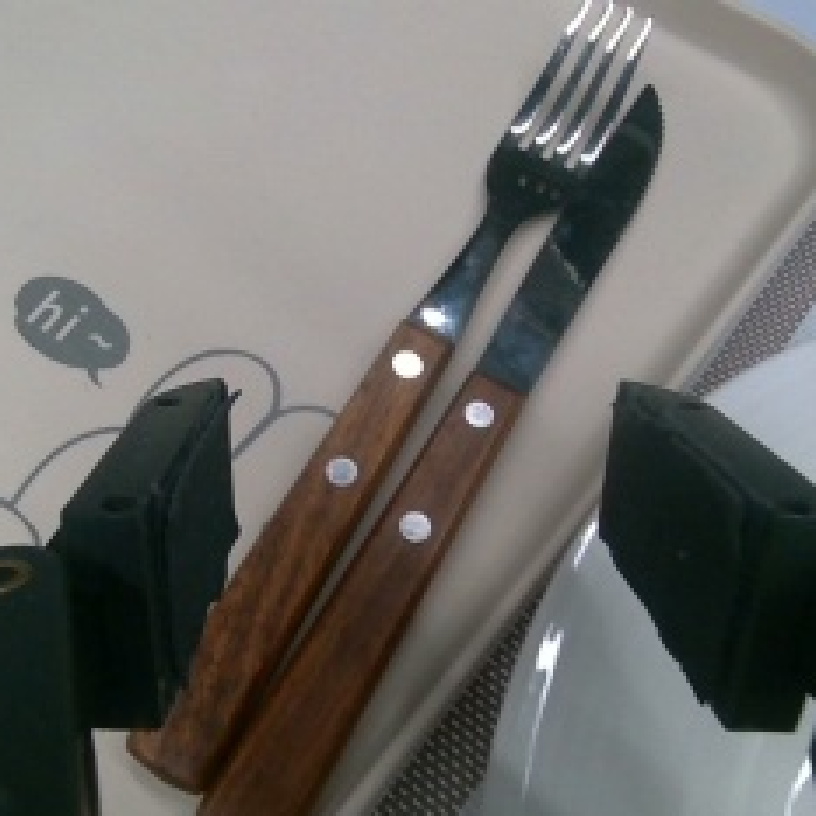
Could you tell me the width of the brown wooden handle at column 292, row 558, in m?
About 0.014 m

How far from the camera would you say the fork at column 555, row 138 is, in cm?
About 19.1 cm

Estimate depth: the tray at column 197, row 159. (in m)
About 0.191 m

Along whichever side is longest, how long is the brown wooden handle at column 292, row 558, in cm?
About 9.5 cm

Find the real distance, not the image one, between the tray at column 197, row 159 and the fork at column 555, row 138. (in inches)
About 3.5 in

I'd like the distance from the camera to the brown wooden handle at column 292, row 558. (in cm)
About 13.8 cm

